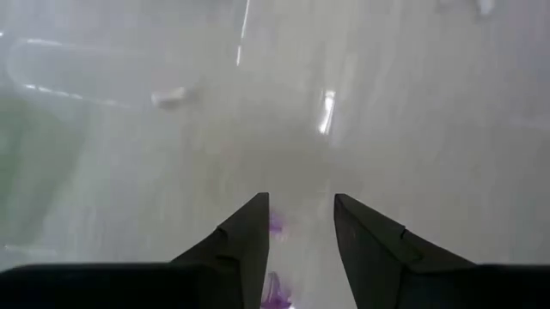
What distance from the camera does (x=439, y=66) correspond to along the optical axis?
186mm

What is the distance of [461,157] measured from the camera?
0.622 feet

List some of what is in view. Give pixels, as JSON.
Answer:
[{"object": "purple trinket", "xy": [275, 224]}]

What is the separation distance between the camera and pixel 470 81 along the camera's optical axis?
0.187 meters

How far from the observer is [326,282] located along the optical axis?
7.70 inches

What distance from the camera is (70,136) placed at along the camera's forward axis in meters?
0.190

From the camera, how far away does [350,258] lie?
0.289 feet

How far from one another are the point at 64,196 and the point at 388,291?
21.7 cm

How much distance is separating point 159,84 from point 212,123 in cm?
4.4

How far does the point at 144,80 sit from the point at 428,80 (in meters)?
0.192

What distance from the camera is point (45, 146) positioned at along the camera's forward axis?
0.625 feet

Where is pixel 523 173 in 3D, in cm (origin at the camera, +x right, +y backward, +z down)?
(17.0, -19.0, 1.2)

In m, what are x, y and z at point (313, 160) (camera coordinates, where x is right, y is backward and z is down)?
(0.024, -0.190, 0.003)

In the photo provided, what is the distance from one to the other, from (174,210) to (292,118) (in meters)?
0.104

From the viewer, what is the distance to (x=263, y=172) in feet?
0.626
